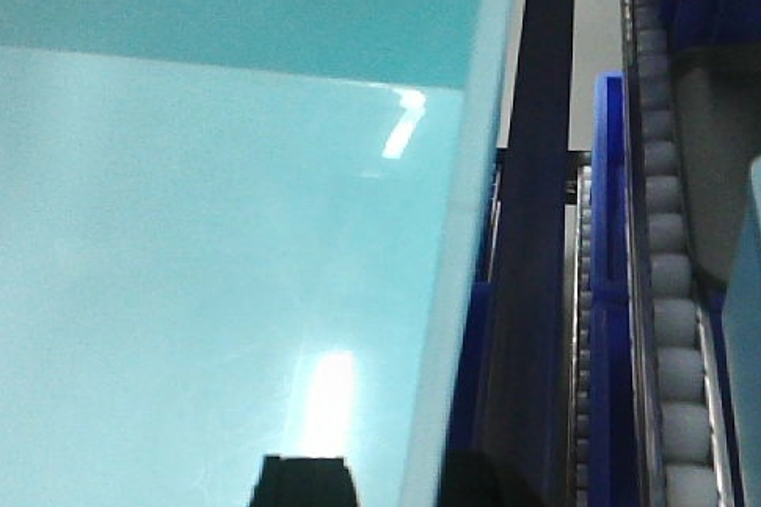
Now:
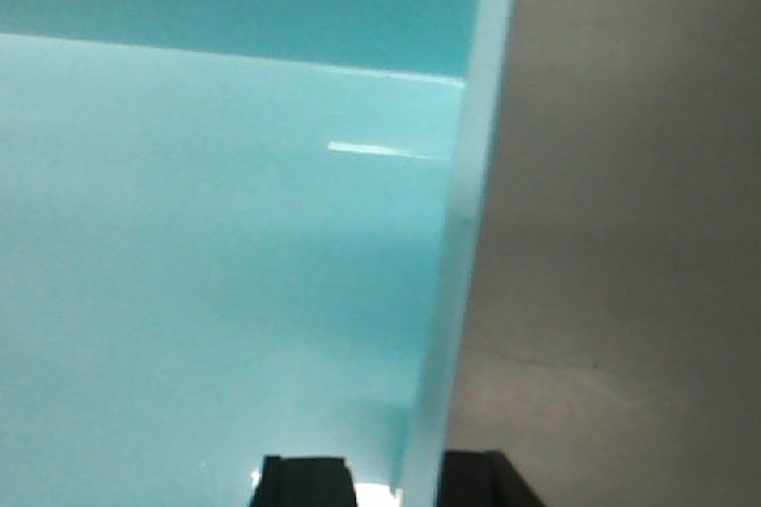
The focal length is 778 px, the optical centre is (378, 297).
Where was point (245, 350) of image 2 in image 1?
[249, 349]
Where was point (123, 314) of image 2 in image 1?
[128, 313]
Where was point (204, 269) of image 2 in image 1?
[209, 268]
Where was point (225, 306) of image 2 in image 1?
[229, 305]
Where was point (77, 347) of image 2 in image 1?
[84, 345]
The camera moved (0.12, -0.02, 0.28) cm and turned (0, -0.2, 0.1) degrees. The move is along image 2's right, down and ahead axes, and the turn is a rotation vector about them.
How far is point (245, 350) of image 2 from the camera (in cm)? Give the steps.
Match in image 1: (249, 349)
Lens distortion: small
Without the rotation = (249, 349) rotated by (0, 0.2, -0.1) degrees = (252, 349)
Disparity in x = 252 - 245 = 7 px, too small to triangulate
Estimated depth ~ 19.9 cm
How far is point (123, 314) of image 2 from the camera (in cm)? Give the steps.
Match in image 1: (128, 313)
Lens distortion: small
Without the rotation = (128, 313) rotated by (0, 0.2, -0.1) degrees = (131, 313)
Disparity in x = 131 - 123 = 8 px, too small to triangulate
Estimated depth ~ 20.2 cm
